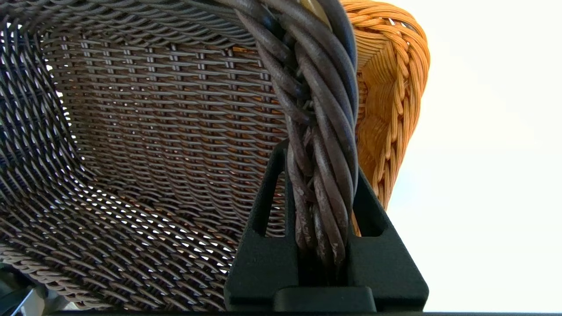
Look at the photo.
- By what amount is the surface at column 444, row 227 deeper than the surface at column 417, row 62? [cm]
- roughly 10.7 centimeters
- Can you tell how far the surface at column 450, row 247 is from the camera? [cm]
- roughly 28.0 centimeters
- In the actual world, the surface at column 433, row 243 is how far from the surface at column 444, row 227? [cm]
- roughly 2.1 centimeters
- In this photo, does the surface at column 488, row 271 lie less than 20 centimeters from the point the shot was taken from? Return a boolean.
- false
- What's the distance from my viewpoint to the surface at column 421, row 55? [cm]
- roughly 17.2 centimeters
- Please compare the surface at column 433, row 243 and the surface at column 404, row 91 and say which is nearer to the camera.
- the surface at column 404, row 91
- Next, the distance between the surface at column 421, row 55 and the surface at column 488, row 271. [cm]
- roughly 22.8 centimeters
